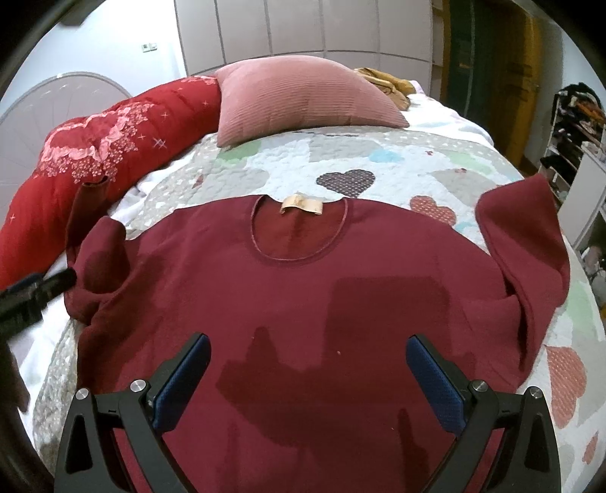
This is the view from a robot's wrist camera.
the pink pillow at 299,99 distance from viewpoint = 35.5cm
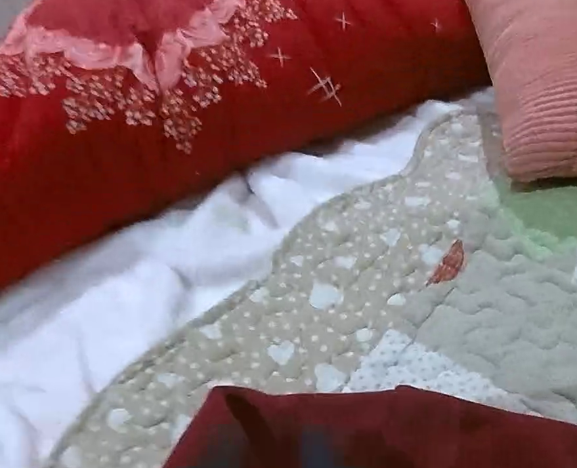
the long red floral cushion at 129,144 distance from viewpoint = 26.9cm
